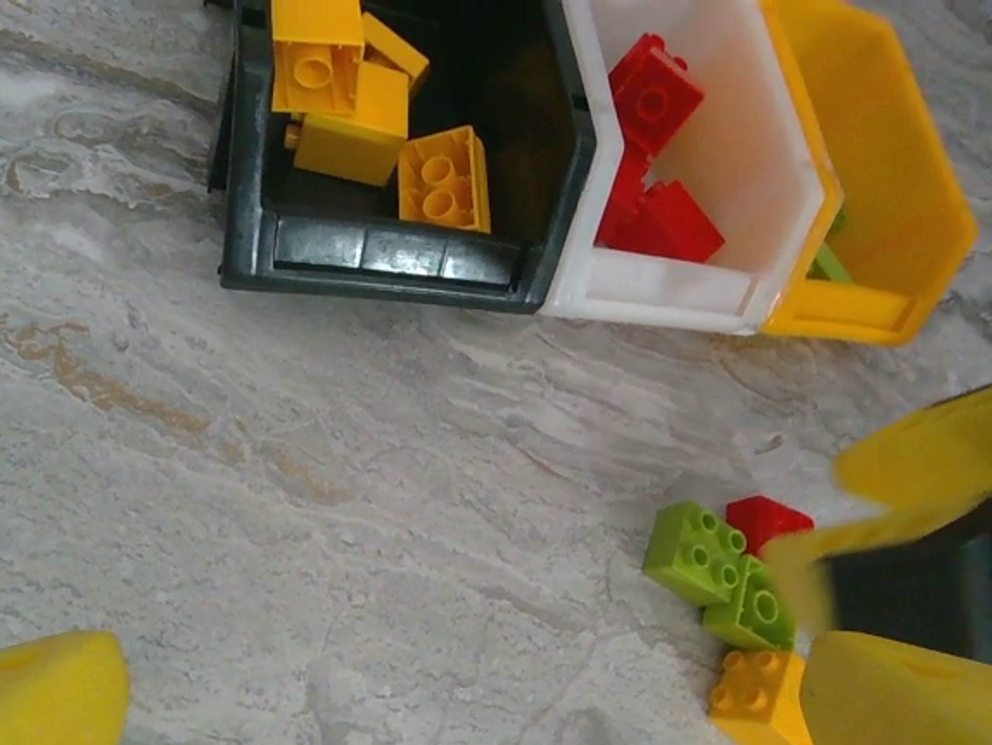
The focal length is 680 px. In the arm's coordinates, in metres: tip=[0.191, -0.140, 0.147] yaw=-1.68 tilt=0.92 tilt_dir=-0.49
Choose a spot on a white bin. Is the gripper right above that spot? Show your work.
White bin: pixel (671, 312)
Where the gripper would land: (271, 681)
Offset right in the image: about 0.149 m
Offset up in the image: about 0.148 m
Image right, in the arm's axes = (cos(yaw), sin(yaw)) = (cos(-1.68), sin(-1.68)) = (-0.109, -0.994)
Image up, in the arm's axes = (-sin(yaw), cos(yaw)) = (0.994, -0.109)
Move = offset right * image right + offset up * image up = 0.149 * (-0.109, -0.994) + 0.148 * (0.994, -0.109) = (0.131, -0.164) m
Target = tip + move = (0.191, -0.140) + (0.131, -0.164) = (0.322, -0.304) m
Distance to move = sqrt(0.131^2 + (-0.164)^2) = 0.210 m
Lined up (within 0.02 m)? 0.210 >= 0.02, so no
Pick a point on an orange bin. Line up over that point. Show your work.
Orange bin: pixel (878, 173)
Where the gripper would land: (271, 681)
Offset right in the image: about 0.300 m
Offset up in the image: about 0.265 m
Image right, in the arm's axes = (cos(yaw), sin(yaw)) = (cos(-1.68), sin(-1.68)) = (-0.109, -0.994)
Image up, in the arm's axes = (-sin(yaw), cos(yaw)) = (0.994, -0.109)
Move = offset right * image right + offset up * image up = 0.300 * (-0.109, -0.994) + 0.265 * (0.994, -0.109) = (0.231, -0.327) m
Target = tip + move = (0.191, -0.140) + (0.231, -0.327) = (0.422, -0.467) m
Distance to move = sqrt(0.231^2 + (-0.327)^2) = 0.400 m
Lined up before moving (within 0.02 m)? 0.400 >= 0.02, so no
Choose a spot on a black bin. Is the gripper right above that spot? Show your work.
Black bin: pixel (394, 256)
Where the gripper would land: (271, 681)
Offset right in the image: about 0.020 m
Offset up in the image: about 0.136 m
Image right, in the arm's axes = (cos(yaw), sin(yaw)) = (cos(-1.68), sin(-1.68)) = (-0.109, -0.994)
Image up, in the arm's axes = (-sin(yaw), cos(yaw)) = (0.994, -0.109)
Move = offset right * image right + offset up * image up = 0.020 * (-0.109, -0.994) + 0.136 * (0.994, -0.109) = (0.133, -0.035) m
Target = tip + move = (0.191, -0.140) + (0.133, -0.035) = (0.324, -0.175) m
Distance to move = sqrt(0.133^2 + (-0.035)^2) = 0.138 m
Lined up (within 0.02 m)? 0.138 >= 0.02, so no
